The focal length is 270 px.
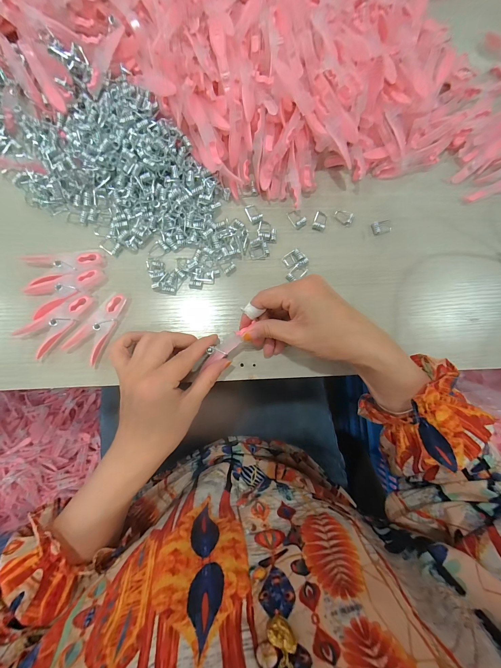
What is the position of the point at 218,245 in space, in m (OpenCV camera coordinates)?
(-0.036, -0.099, 0.304)

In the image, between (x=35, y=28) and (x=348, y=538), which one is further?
(x=35, y=28)

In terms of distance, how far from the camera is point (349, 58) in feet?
0.93

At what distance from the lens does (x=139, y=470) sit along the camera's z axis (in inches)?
9.36

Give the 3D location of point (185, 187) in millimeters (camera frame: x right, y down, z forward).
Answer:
(-73, -165, 304)

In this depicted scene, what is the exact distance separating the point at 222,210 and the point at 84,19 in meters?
0.26

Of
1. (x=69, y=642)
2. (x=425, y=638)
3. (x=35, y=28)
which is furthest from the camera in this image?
(x=35, y=28)

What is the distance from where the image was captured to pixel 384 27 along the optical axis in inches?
11.50

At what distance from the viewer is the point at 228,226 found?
0.31 meters

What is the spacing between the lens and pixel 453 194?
0.34 metres

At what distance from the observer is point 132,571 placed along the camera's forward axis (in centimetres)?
21.3

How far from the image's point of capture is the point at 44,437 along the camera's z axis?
70.7 centimetres

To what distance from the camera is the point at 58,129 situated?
11.83 inches

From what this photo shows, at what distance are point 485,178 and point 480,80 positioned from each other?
0.14 meters

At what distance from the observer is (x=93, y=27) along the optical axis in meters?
0.31

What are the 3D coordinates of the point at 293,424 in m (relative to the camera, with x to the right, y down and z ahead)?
(0.073, 0.155, 0.466)

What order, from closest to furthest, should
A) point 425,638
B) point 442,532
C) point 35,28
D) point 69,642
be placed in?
point 425,638 → point 69,642 → point 442,532 → point 35,28

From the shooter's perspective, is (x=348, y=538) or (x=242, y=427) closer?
(x=348, y=538)

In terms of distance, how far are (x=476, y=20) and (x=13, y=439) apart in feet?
3.97

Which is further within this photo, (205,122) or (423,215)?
(423,215)

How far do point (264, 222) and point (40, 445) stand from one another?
0.80 metres

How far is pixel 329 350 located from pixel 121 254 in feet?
0.80

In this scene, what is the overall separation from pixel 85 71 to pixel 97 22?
2.36 inches
